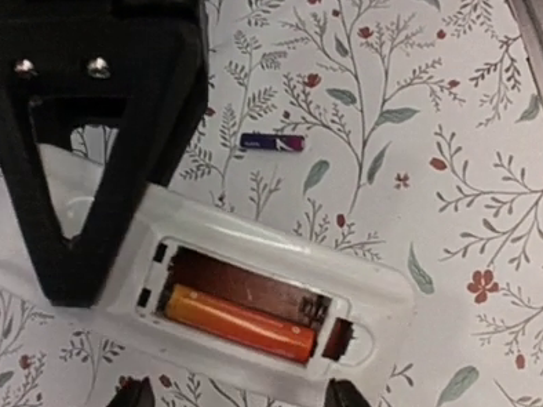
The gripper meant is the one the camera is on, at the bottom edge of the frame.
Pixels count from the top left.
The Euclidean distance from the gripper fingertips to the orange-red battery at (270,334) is 3.2 cm.
